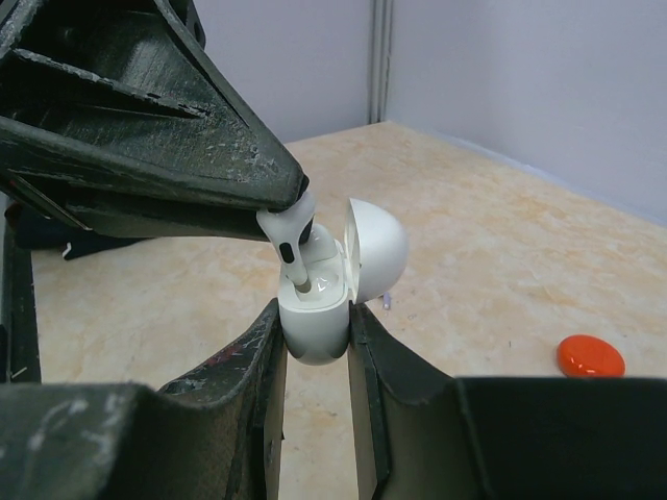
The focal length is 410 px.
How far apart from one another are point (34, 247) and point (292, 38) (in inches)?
22.39

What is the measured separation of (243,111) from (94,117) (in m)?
0.040

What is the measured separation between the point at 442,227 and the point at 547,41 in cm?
33.6

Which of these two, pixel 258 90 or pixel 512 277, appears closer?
pixel 512 277

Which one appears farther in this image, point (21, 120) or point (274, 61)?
point (274, 61)

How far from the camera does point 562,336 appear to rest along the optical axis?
0.374 metres

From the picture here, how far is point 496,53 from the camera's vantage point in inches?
26.52

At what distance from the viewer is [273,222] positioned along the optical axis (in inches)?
4.14

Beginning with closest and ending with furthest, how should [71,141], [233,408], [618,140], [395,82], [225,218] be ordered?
[233,408]
[71,141]
[225,218]
[618,140]
[395,82]

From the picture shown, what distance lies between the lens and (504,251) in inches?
19.28

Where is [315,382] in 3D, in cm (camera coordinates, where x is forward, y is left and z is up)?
(33.6, 1.5, -10.7)

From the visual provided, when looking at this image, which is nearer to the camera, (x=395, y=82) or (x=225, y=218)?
(x=225, y=218)

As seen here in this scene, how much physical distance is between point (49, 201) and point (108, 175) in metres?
0.038

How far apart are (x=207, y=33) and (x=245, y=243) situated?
41.9 cm

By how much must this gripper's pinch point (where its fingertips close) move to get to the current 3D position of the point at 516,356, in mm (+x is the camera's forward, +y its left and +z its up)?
(207, -164, -71)

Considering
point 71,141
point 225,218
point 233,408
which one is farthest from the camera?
point 225,218

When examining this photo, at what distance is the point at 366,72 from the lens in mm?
901

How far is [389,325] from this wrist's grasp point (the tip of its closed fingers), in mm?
253

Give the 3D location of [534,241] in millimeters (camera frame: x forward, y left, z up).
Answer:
(508, -251, 15)

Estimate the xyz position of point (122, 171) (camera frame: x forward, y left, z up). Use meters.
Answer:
(0.098, 0.051, 0.020)

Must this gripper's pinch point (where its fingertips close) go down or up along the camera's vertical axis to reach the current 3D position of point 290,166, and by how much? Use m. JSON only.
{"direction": "up", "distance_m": 0.042}

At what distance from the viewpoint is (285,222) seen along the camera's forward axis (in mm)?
105

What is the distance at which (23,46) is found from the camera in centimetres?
10.2

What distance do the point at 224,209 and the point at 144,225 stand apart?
2.8cm

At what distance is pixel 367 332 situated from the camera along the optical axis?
0.110 m

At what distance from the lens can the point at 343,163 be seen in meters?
0.716

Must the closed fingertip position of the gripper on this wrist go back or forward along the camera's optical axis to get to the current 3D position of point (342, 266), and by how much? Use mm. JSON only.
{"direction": "back", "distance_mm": 26}
